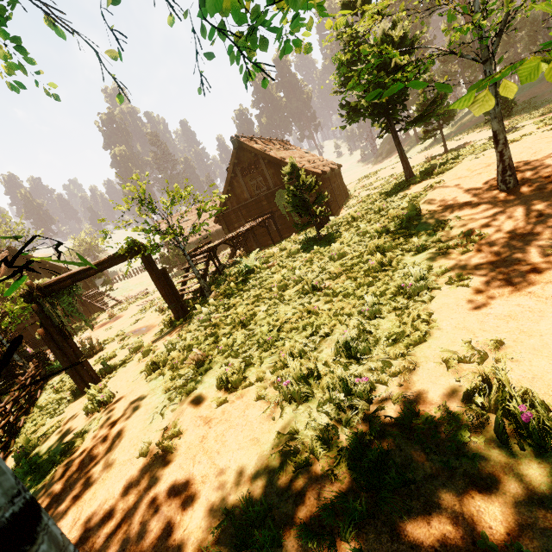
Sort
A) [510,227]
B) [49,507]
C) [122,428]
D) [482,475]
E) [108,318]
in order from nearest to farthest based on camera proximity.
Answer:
[482,475] → [49,507] → [122,428] → [510,227] → [108,318]

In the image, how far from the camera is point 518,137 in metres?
10.5

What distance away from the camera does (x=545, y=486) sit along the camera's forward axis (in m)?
2.24

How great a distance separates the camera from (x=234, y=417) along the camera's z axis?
4.55 m

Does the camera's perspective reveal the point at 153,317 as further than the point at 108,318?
No

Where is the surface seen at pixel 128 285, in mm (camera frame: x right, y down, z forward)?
(-23177, 1427, 43500)

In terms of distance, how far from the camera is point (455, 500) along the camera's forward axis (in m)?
2.40

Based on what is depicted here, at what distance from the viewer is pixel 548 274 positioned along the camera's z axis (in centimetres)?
461

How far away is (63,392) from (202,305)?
5.67 meters

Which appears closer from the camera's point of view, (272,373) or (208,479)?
(208,479)

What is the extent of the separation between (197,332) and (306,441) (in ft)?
18.4

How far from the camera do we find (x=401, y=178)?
711 inches

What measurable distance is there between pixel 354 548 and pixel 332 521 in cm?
29

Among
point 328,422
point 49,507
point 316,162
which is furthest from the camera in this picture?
point 316,162

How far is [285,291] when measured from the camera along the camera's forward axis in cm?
884

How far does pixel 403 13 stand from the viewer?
6.63 m

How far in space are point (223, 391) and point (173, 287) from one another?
667 centimetres

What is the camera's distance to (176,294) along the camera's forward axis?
36.4ft

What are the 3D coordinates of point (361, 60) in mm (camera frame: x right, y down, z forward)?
(3957, -9923, 12727)

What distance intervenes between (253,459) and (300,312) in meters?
3.69

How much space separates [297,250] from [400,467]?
382 inches

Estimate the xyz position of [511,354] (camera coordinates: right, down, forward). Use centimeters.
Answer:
(303, 101, 356)

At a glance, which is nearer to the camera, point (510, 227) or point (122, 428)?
point (122, 428)
